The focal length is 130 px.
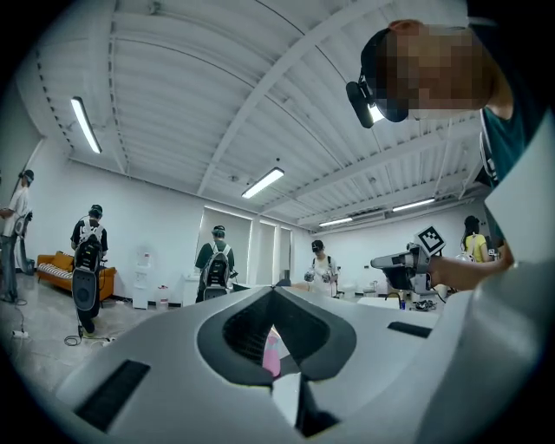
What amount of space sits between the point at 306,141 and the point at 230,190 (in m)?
2.08

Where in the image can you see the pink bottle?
(270, 351)

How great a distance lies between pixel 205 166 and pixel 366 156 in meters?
2.82

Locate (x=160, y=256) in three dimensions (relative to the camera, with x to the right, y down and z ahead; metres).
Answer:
(-2.413, 0.741, 2.212)

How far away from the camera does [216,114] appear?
1244 millimetres

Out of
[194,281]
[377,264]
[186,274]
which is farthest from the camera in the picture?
[186,274]

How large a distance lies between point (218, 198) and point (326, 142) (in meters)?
2.68

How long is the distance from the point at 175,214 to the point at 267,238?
2.78m

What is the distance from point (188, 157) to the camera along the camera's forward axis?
191.4 centimetres

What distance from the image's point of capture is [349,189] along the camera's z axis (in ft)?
8.96

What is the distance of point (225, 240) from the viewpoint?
338.0 cm

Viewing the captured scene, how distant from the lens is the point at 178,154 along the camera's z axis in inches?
71.64

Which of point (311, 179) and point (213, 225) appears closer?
point (311, 179)

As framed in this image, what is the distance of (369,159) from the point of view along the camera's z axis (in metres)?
1.73

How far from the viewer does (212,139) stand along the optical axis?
63.27 inches

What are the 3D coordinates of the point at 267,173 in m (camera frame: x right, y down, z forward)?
(-0.114, -0.743, 1.973)

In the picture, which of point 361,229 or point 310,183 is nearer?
point 310,183

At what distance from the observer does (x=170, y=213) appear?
251.7 centimetres
